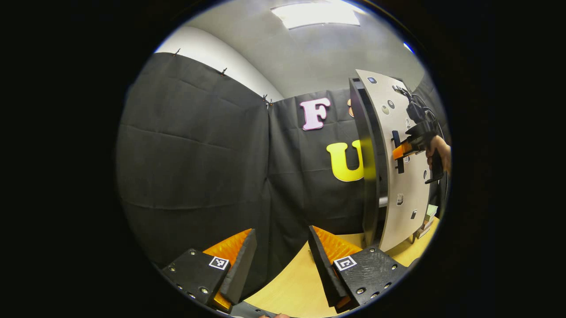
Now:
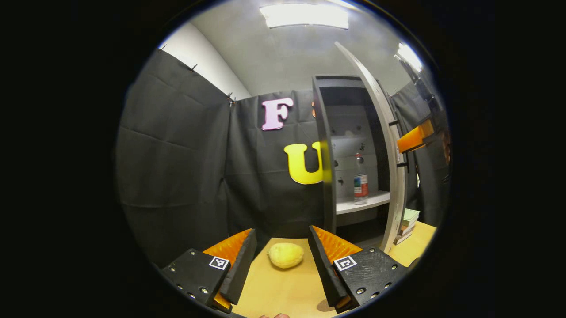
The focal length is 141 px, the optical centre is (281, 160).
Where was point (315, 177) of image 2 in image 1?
[356, 174]
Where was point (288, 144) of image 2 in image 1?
[330, 143]
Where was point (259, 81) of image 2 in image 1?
[292, 83]
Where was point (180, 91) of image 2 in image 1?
[216, 95]
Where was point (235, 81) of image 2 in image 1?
[267, 83]
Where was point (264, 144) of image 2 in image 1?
[306, 143]
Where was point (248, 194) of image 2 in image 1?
[291, 192]
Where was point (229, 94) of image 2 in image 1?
[264, 96]
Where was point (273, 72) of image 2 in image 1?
[302, 72]
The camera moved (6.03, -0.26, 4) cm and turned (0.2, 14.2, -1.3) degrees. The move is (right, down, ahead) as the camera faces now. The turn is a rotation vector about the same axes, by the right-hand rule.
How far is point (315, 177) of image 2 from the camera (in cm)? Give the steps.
Same point in image 1: (356, 174)
Lens distortion: too large to triangulate
Estimated depth ≈ 93.8 cm
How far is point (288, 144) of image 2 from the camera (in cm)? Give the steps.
Same point in image 1: (330, 143)
Lens distortion: small
With the camera's turn undone = (330, 143) rotated by (-0.2, -14.2, 1.3) degrees = (294, 145)
Parallax in x = 294 − 288 = 6 px, too small to triangulate
Estimated depth ≈ 106.0 cm
